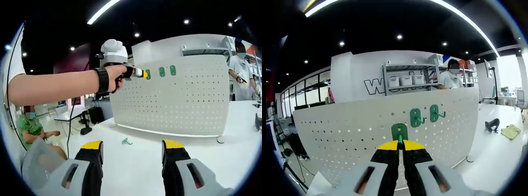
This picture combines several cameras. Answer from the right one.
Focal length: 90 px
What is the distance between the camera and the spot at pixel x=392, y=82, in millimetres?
Depth: 2086 mm.

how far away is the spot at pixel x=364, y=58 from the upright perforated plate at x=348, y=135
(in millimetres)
I get 2779 mm.

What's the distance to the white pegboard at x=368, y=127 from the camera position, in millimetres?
It's about 169 mm away.

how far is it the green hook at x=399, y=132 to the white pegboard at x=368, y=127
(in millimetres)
Straight line: 80 mm.

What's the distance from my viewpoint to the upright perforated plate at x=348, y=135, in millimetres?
Around 160 mm.

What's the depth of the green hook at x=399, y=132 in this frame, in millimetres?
It's roughly 125 mm from the lens.

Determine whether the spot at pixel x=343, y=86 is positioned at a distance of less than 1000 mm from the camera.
no

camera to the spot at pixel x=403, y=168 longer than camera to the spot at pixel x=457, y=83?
no

